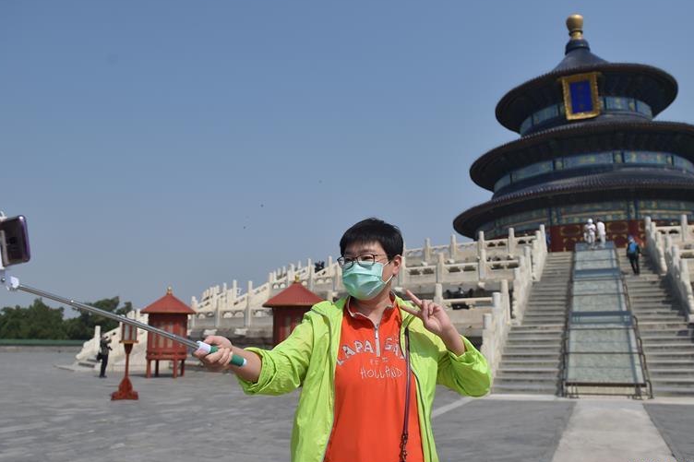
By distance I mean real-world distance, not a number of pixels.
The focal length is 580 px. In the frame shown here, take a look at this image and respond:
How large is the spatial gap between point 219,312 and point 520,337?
10.8 metres

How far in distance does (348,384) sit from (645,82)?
40.5 m

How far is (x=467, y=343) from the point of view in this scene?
2679mm

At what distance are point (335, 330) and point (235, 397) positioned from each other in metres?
11.0

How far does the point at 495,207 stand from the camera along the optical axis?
3390 cm

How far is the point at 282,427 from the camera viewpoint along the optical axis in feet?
29.0

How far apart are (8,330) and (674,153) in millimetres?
50394

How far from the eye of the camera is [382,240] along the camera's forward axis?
2650 millimetres

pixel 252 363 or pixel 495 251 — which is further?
pixel 495 251

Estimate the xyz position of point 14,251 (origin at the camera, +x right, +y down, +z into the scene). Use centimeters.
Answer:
(-125, 8, 222)

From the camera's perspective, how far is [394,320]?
267 centimetres

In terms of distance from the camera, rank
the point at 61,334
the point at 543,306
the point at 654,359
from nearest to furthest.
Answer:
the point at 654,359 < the point at 543,306 < the point at 61,334

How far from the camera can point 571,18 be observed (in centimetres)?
4129

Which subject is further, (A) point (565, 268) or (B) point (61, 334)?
(B) point (61, 334)

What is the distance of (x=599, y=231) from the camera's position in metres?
25.7

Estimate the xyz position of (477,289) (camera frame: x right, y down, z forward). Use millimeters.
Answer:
(4288, 1908, 18981)

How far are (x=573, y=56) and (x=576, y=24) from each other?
14.2 feet

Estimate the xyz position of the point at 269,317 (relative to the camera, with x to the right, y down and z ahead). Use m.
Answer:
(-2.59, 2.89, 19.49)

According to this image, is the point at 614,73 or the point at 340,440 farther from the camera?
the point at 614,73

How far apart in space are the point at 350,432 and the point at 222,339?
656mm

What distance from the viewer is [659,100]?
126 feet

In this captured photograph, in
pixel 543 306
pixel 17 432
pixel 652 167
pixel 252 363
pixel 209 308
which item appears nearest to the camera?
pixel 252 363

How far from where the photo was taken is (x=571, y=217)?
103ft
